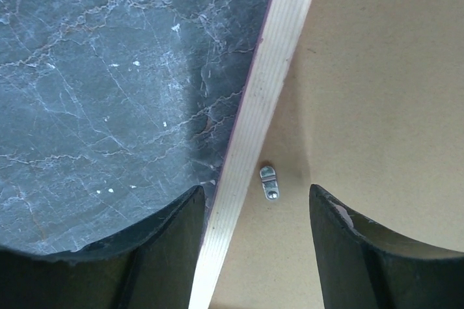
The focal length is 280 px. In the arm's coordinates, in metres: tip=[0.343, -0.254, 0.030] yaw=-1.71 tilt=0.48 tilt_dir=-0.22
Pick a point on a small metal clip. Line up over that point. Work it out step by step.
Small metal clip: at (267, 172)
Spot straight below the gripper: (254, 178)
Error right in the picture ~ 0.006 m
Error up in the picture ~ 0.005 m
Picture right, in the arm's axes = (cos(yaw), sin(yaw)) = (cos(-1.71), sin(-1.71)) = (-0.139, -0.990)
Picture up, in the arm's axes = (-sin(yaw), cos(yaw)) = (0.990, -0.139)
Move = error right * picture right + error up * picture up = 0.006 * (-0.139, -0.990) + 0.005 * (0.990, -0.139) = (0.004, -0.007) m
Goal = tip + move = (0.343, -0.254) + (0.004, -0.007) = (0.347, -0.261) m
Length of the move = sqrt(0.004**2 + (-0.007)**2) = 0.008 m
Lined up to begin with (within 0.02 m)? 0.008 < 0.02, so yes
